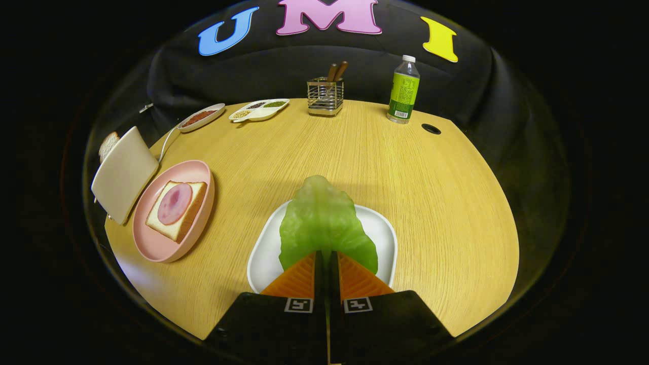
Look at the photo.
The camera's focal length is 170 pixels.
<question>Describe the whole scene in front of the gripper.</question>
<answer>A light wooden table holds a pink plate with a slice of bread and a round pink slice on it, and a white plate with a green leaf that looks like lettuce at the gripper's jaws. Farther back are some small dishes of food, a metal wire holder and a bottle with a green label. Behind the table is a dark backdrop with large colourful letters.</answer>
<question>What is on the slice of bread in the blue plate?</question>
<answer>The plate holding the bread is pink, not blue, and a round pink slice that looks like ham or sausage is on the bread.</answer>
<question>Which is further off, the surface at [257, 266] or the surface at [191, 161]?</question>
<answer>the surface at [191, 161]</answer>
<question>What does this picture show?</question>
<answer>It shows a gripper with orange and black jaws at a leafy green on a plate, with sandwich ingredients and other items set out on a wooden table.</answer>
